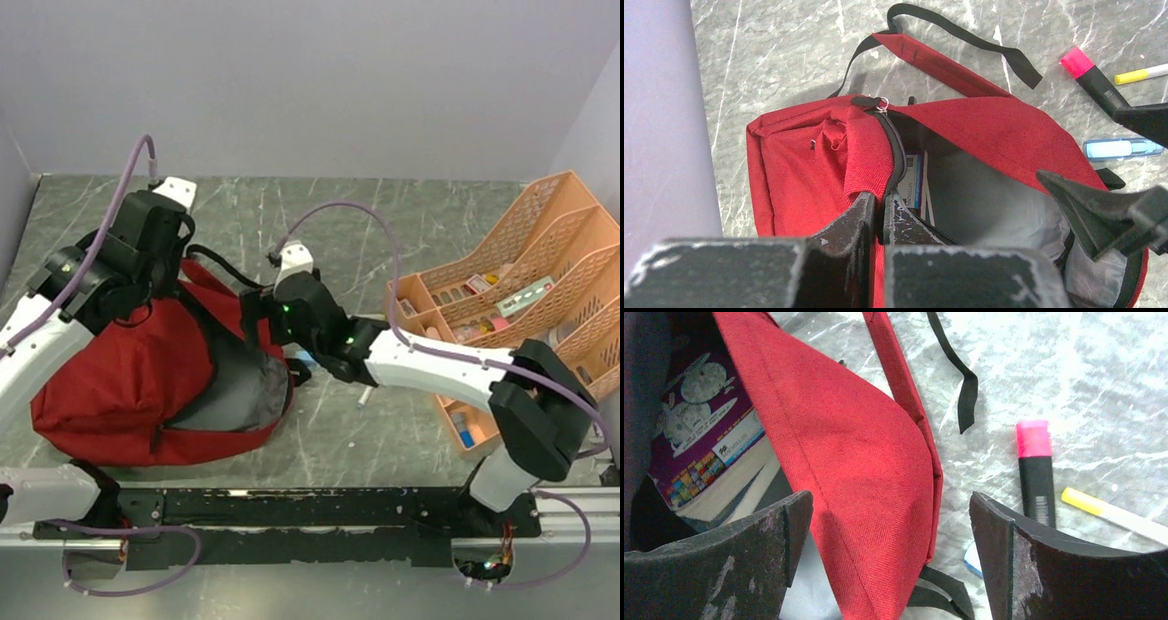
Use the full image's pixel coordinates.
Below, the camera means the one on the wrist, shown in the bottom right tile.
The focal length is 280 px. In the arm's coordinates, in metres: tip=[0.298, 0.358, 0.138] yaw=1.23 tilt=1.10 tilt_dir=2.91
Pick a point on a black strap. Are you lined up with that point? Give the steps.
Black strap: pixel (968, 389)
Where the gripper would land if lowered straight down: (898, 502)
Gap right in the image ≈ 0.049 m
Gap up in the image ≈ 0.116 m
Image right, in the arm's axes = (cos(yaw), sin(yaw)) = (cos(1.23), sin(1.23)) = (0.334, 0.942)
Image up, in the arm's axes = (-sin(yaw), cos(yaw)) = (-0.942, 0.334)
Move = gap right × image right + gap up × image up = 0.049 × (0.334, 0.942) + 0.116 × (-0.942, 0.334) = (-0.093, 0.085) m
Goal = tip + move = (0.298, 0.358) + (-0.093, 0.085) = (0.205, 0.443) m
Distance to move = √((-0.093)² + 0.085²) = 0.126 m
Lined up (within 0.02 m)? 0.126 ≥ 0.02, so no
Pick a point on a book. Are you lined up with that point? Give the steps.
Book: pixel (701, 427)
Where the gripper would land if lowered straight down: (898, 502)
Gap right in the image ≈ -0.201 m
Gap up in the image ≈ 0.076 m
Image right, in the arm's axes = (cos(yaw), sin(yaw)) = (cos(1.23), sin(1.23)) = (0.334, 0.942)
Image up, in the arm's axes = (-sin(yaw), cos(yaw)) = (-0.942, 0.334)
Move = gap right × image right + gap up × image up = -0.201 × (0.334, 0.942) + 0.076 × (-0.942, 0.334) = (-0.139, -0.164) m
Goal = tip + move = (0.298, 0.358) + (-0.139, -0.164) = (0.159, 0.194) m
Distance to move = √((-0.139)² + (-0.164)²) = 0.215 m
Lined up (within 0.02 m)? 0.215 ≥ 0.02, so no
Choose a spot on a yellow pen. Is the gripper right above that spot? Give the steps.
Yellow pen: pixel (1111, 516)
Where the gripper would land if lowered straight down: (898, 502)
Gap right in the image ≈ 0.159 m
Gap up in the image ≈ -0.006 m
Image right, in the arm's axes = (cos(yaw), sin(yaw)) = (cos(1.23), sin(1.23)) = (0.334, 0.942)
Image up, in the arm's axes = (-sin(yaw), cos(yaw)) = (-0.942, 0.334)
Move = gap right × image right + gap up × image up = 0.159 × (0.334, 0.942) + (-0.006) × (-0.942, 0.334) = (0.059, 0.148) m
Goal = tip + move = (0.298, 0.358) + (0.059, 0.148) = (0.357, 0.506) m
Distance to move = √(0.059² + 0.148²) = 0.159 m
Lined up (within 0.02 m)? 0.159 ≥ 0.02, so no
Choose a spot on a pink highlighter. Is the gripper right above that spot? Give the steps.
Pink highlighter: pixel (1035, 473)
Where the gripper would land if lowered straight down: (898, 502)
Gap right in the image ≈ 0.101 m
Gap up in the image ≈ 0.030 m
Image right, in the arm's axes = (cos(yaw), sin(yaw)) = (cos(1.23), sin(1.23)) = (0.334, 0.942)
Image up, in the arm's axes = (-sin(yaw), cos(yaw)) = (-0.942, 0.334)
Move = gap right × image right + gap up × image up = 0.101 × (0.334, 0.942) + 0.030 × (-0.942, 0.334) = (0.005, 0.105) m
Goal = tip + move = (0.298, 0.358) + (0.005, 0.105) = (0.303, 0.463) m
Distance to move = √(0.005² + 0.105²) = 0.105 m
Lined up (within 0.02 m)? 0.105 ≥ 0.02, so no
